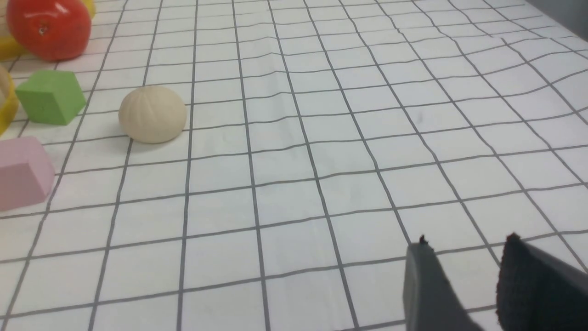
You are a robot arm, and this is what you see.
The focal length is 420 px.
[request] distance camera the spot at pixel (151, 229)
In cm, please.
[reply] approximately 28 cm
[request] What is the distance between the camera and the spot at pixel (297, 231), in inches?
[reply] approximately 11 in
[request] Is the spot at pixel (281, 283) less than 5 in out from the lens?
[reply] no
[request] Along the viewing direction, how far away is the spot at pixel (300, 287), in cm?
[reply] approximately 25 cm
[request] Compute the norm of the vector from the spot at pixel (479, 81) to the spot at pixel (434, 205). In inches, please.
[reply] approximately 7 in
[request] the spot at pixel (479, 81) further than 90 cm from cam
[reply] no
